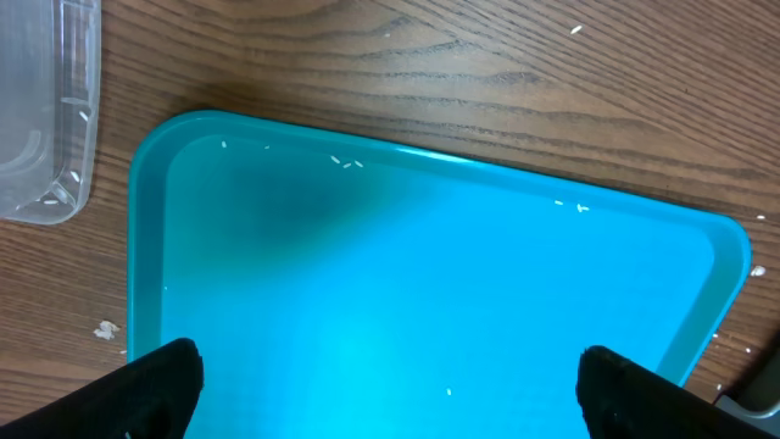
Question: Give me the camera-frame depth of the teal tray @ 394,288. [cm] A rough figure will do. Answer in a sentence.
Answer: The camera sees the teal tray @ 394,288 at a depth of 27 cm.

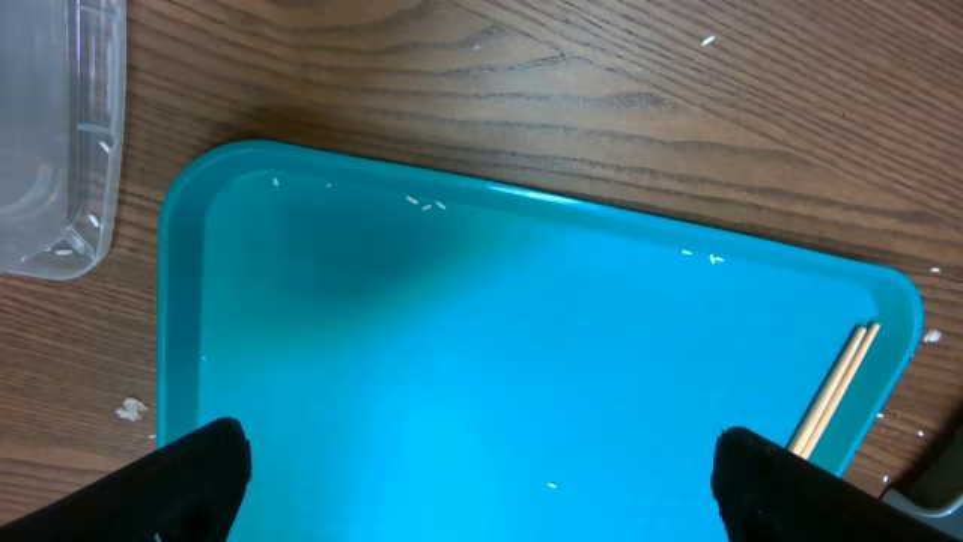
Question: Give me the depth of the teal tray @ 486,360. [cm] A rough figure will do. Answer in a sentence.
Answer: The camera sees the teal tray @ 486,360 at a depth of 27 cm.

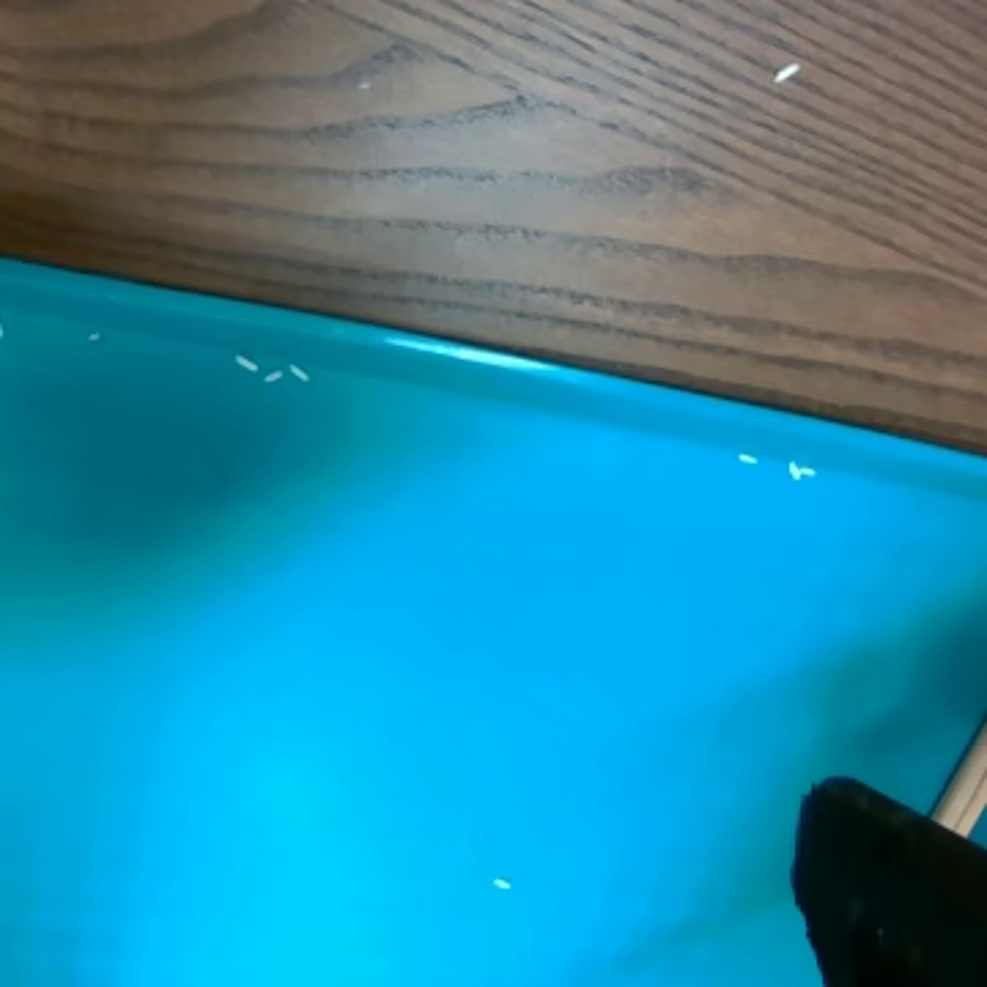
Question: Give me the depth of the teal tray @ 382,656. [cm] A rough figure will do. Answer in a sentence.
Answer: The camera sees the teal tray @ 382,656 at a depth of 27 cm.

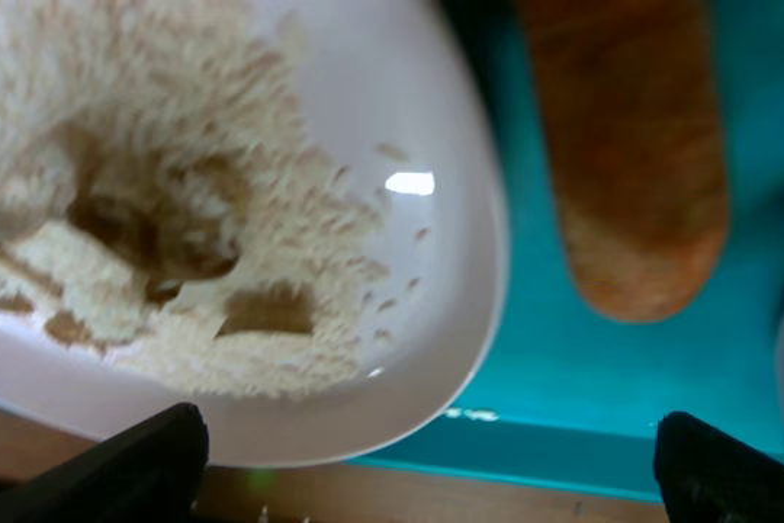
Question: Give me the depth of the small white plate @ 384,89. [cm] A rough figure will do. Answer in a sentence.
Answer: The camera sees the small white plate @ 384,89 at a depth of 9 cm.

